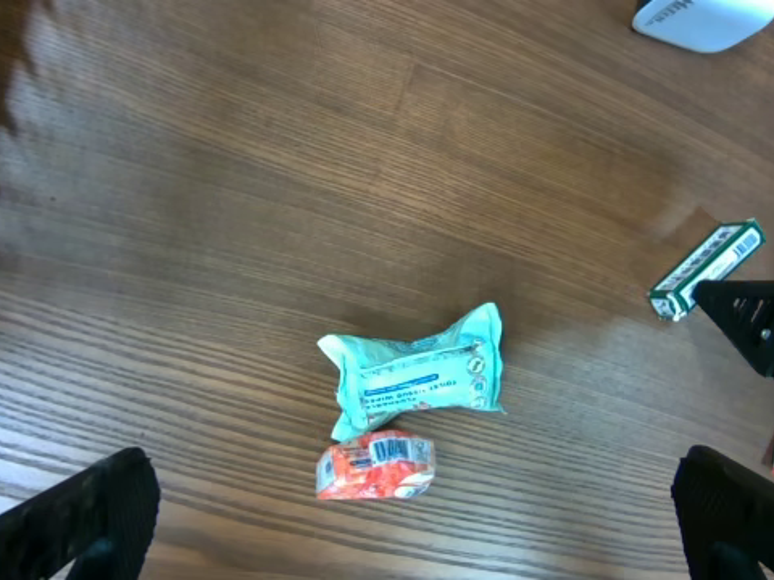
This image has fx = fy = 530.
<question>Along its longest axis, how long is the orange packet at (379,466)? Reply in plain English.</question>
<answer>In real life, the orange packet at (379,466) is about 0.07 m long.</answer>
